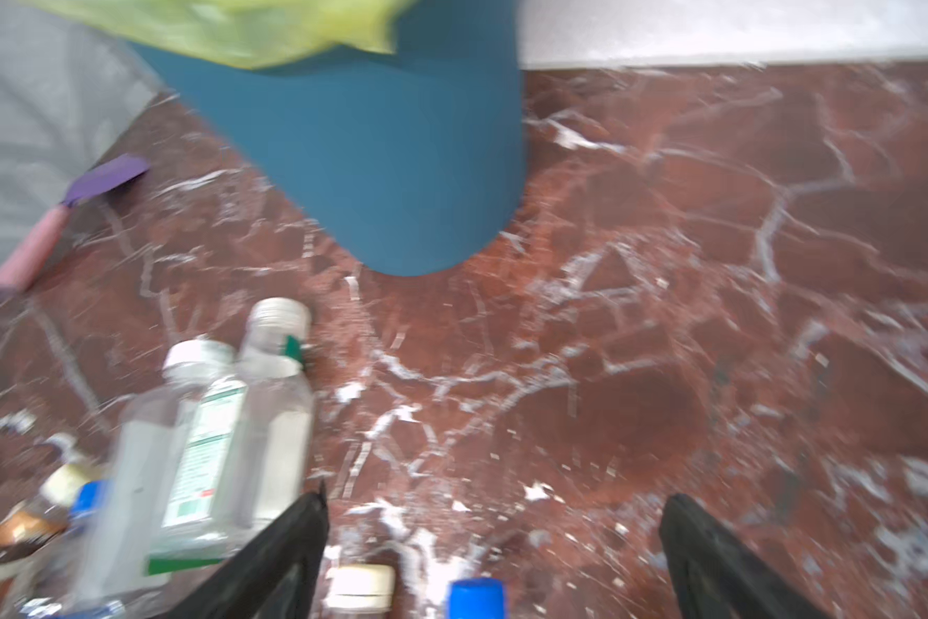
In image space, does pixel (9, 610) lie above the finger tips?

No.

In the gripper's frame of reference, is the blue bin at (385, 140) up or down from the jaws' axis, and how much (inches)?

For the arm to point straight at the blue bin at (385, 140), its up/down shift in the end effector's frame is 3.0 in up.

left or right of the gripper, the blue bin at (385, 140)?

Confirmed: left.

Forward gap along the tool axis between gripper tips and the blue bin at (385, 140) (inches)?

Roughly 5.8 in.

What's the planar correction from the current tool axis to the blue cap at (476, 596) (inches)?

Move the gripper 0.2 in left and 4.2 in down.

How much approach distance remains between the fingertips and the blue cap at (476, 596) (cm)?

3.3 cm from the fingertips.

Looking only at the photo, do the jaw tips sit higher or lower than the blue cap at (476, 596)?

The jaw tips are higher in the photo.

